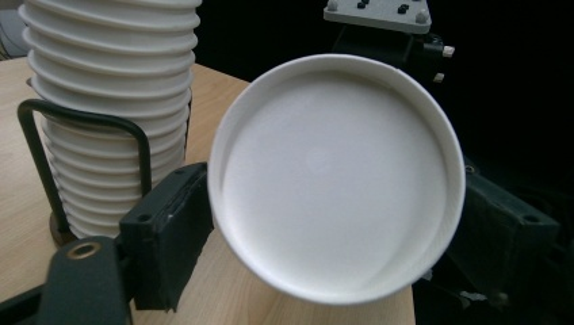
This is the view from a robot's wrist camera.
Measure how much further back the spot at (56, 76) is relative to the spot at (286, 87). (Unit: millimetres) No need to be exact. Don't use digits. seventy-two millimetres
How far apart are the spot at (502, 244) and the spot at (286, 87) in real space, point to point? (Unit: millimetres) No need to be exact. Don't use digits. sixty-six millimetres
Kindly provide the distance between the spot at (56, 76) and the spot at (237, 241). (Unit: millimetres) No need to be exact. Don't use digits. one hundred forty-seven millimetres
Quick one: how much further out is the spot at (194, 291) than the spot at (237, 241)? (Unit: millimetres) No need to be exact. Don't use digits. one hundred forty-six millimetres
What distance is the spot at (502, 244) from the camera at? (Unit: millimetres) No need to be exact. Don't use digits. sixty-nine millimetres
